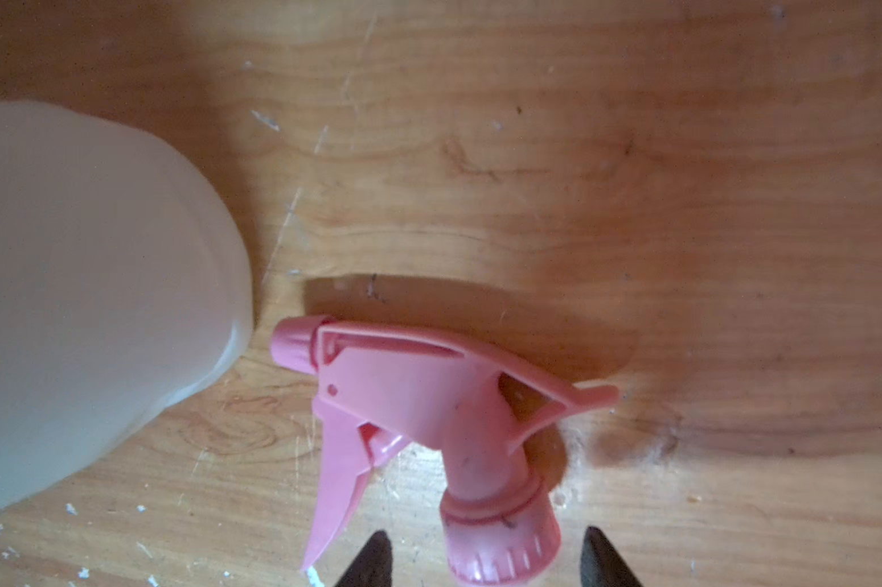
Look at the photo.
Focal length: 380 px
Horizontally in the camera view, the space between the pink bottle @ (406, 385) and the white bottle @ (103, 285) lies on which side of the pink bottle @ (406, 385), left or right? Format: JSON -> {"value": "left"}
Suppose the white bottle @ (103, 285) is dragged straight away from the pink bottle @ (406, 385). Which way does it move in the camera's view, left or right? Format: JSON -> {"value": "left"}
